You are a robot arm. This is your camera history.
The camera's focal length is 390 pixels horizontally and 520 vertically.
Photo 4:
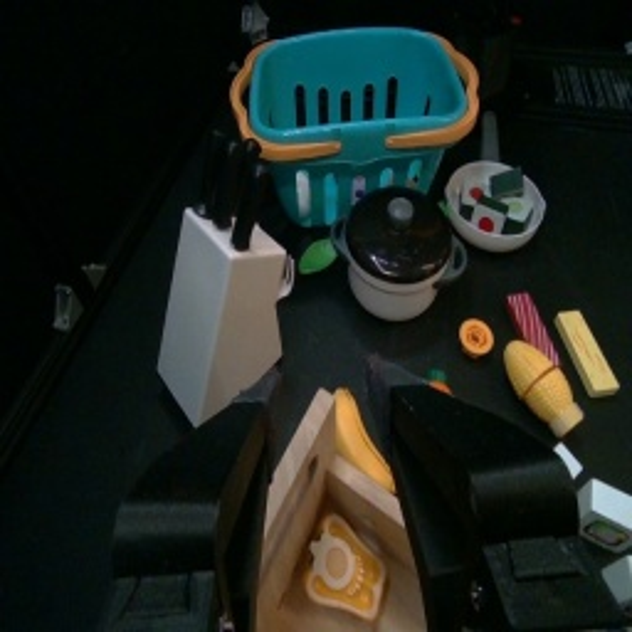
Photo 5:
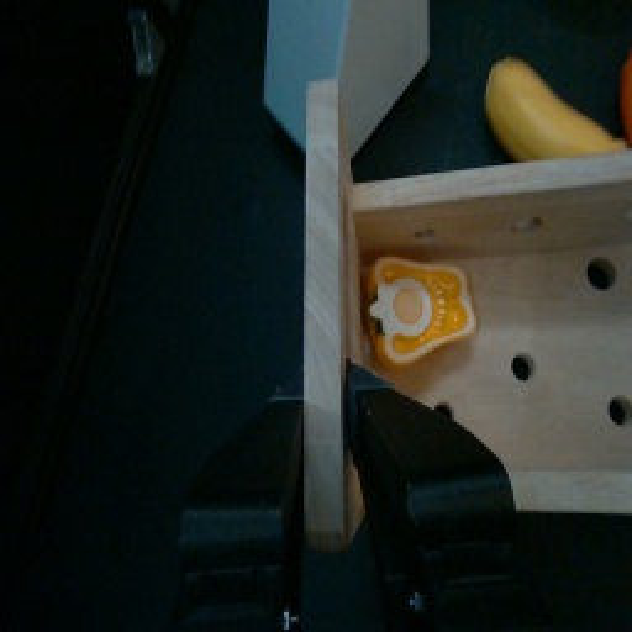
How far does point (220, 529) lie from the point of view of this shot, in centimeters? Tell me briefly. The z-distance from the camera to point (220, 529) is 6.9 cm.
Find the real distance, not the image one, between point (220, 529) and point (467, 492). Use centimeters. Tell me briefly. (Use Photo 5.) The 3D distance between point (220, 529) and point (467, 492) comes to 4.6 cm.
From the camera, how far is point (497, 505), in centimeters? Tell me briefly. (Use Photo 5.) The distance from the camera to point (497, 505) is 7.1 cm.
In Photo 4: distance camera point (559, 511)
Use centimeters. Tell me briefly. Point (559, 511) appears at a camera distance of 7.1 cm.
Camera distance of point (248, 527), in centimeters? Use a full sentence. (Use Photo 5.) Seen from the camera, point (248, 527) lies at a depth of 6.9 cm.
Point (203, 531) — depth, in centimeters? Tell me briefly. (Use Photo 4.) The z-distance from the camera to point (203, 531) is 6.9 cm.
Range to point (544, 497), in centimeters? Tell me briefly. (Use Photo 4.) The range from the camera to point (544, 497) is 7.2 cm.
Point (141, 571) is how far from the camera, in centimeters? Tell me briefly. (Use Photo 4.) Looking through the camera, point (141, 571) is about 6.8 cm away.
